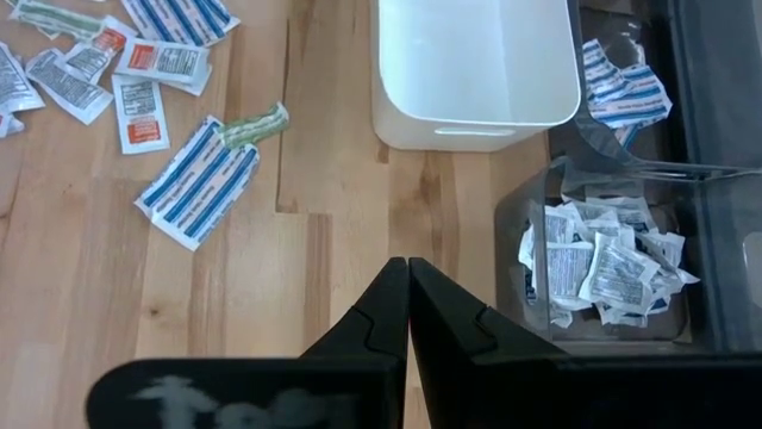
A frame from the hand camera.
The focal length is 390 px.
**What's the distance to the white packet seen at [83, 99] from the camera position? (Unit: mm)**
Approximately 281 mm.

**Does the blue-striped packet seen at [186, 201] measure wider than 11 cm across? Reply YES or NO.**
NO.

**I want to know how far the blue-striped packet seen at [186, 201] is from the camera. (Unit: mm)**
Approximately 283 mm.

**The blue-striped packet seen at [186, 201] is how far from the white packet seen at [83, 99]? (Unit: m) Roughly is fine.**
Approximately 0.11 m.

